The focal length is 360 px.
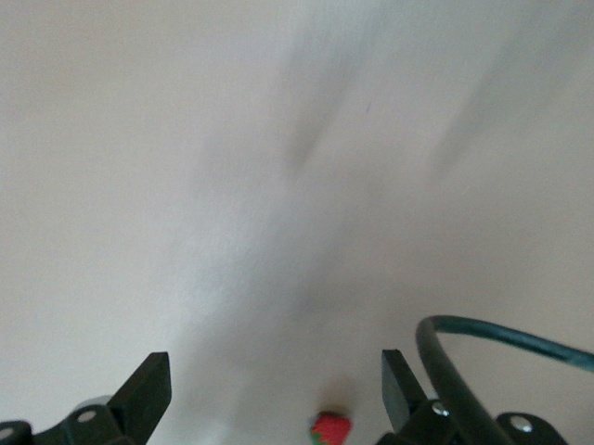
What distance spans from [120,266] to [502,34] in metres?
0.314

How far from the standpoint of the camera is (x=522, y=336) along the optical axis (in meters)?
0.289

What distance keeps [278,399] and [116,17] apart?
1.082 ft

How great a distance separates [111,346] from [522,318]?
13.92 inches

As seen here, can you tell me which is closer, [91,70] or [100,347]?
[91,70]

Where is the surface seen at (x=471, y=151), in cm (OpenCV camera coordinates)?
(11.3, -4.8, 23.5)

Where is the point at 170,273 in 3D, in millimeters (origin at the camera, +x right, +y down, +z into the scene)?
(-105, 40, 291)

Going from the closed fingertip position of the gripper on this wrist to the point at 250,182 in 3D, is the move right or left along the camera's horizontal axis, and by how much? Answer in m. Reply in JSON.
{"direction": "left", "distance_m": 0.024}

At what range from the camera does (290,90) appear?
229mm

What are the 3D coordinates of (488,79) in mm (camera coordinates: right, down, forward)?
(115, -88, 216)

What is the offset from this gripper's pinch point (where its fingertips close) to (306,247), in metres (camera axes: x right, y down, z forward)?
(0.016, -0.041, 0.110)

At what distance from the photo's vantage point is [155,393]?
0.133 meters

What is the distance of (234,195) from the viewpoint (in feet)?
0.857

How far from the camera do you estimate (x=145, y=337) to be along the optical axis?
319mm

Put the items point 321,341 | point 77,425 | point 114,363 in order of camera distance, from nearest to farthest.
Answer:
1. point 77,425
2. point 321,341
3. point 114,363

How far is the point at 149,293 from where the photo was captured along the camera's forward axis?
30.0 centimetres

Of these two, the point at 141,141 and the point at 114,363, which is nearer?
the point at 141,141

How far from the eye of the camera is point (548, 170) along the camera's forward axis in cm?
23.5

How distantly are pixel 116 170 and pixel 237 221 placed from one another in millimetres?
95

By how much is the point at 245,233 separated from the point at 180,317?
102 mm

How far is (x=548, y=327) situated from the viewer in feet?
0.931

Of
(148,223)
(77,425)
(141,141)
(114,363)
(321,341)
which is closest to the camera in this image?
(77,425)

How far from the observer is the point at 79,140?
253 millimetres

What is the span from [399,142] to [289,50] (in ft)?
0.299

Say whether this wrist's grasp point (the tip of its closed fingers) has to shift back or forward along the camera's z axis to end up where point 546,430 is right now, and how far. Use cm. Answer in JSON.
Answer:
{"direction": "back", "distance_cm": 7.2}

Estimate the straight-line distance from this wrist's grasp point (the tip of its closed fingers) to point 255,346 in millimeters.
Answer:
160

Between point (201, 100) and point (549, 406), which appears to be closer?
point (201, 100)
